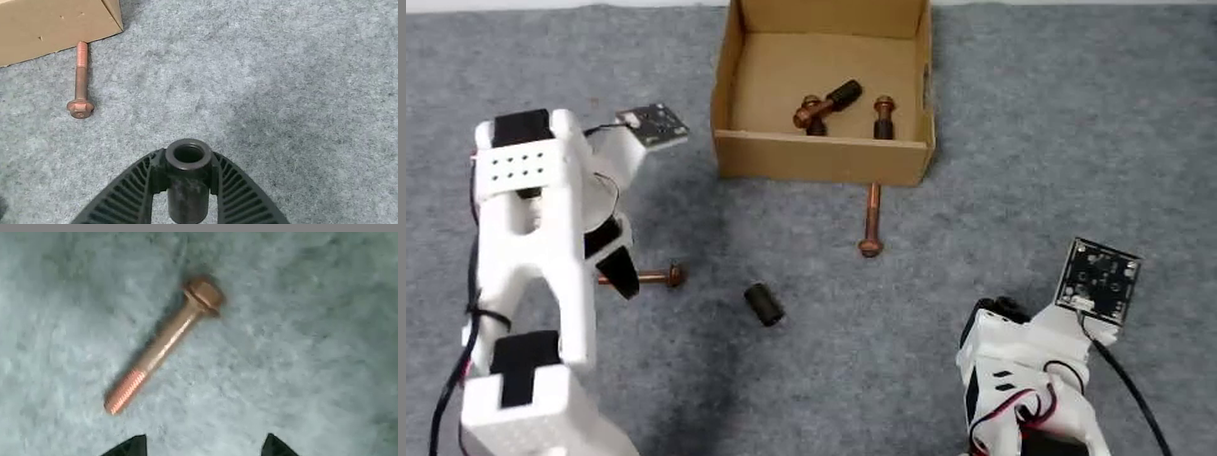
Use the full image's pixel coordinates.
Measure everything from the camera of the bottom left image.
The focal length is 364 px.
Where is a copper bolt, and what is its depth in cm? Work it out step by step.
Location: (162, 344)
Edges: (115, 386), (215, 285)
Size in the image = √((215 − 115)² + (386 − 285)²) = 142 px
True size ≈ 6.5 cm
Distance = focal length × true size / size in the image = 364 × 6.5 / 142 = 16.7 cm
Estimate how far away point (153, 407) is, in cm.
18.0
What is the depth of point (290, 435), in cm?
19.1
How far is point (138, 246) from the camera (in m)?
0.150
